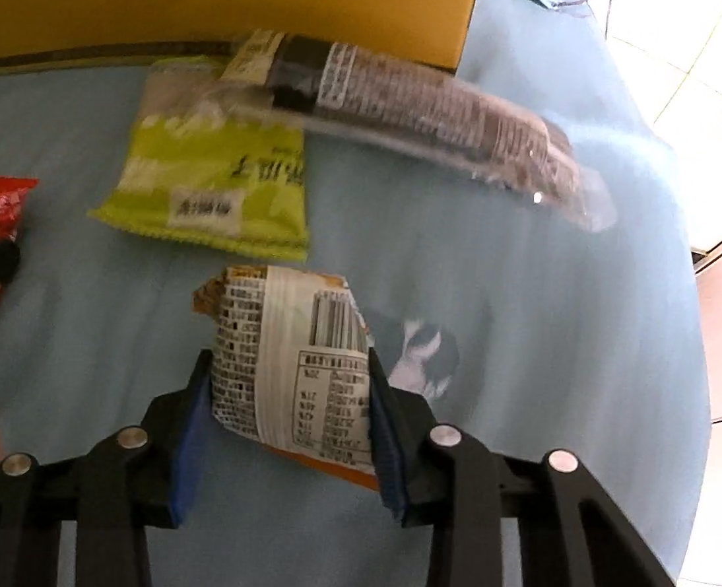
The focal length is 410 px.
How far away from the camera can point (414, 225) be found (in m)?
0.150

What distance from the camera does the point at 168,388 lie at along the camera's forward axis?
0.404ft

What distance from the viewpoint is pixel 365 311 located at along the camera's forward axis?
0.138m

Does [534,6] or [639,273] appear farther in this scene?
[534,6]

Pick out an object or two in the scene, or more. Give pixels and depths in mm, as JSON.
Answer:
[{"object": "white snack wrapper", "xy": [295, 375], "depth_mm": 95}]

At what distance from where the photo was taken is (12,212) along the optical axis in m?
0.118

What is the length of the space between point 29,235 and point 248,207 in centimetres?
10.8

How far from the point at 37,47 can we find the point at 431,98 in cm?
23.5

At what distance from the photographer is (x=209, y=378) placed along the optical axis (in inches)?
3.80

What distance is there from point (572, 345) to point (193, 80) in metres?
0.189

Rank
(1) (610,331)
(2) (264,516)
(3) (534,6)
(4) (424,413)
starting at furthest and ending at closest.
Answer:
(3) (534,6) > (1) (610,331) > (2) (264,516) > (4) (424,413)

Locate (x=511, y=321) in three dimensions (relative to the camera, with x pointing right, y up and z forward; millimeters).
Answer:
(54, -11, 139)

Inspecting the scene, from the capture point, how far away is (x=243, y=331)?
9.5 centimetres

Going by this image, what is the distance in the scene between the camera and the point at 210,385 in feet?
0.318

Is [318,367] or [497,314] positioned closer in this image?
[318,367]

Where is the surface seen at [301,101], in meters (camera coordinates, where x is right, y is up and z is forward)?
(-0.019, 0.066, 0.128)

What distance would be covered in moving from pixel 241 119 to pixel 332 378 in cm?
10.6

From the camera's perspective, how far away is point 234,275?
3.78 inches
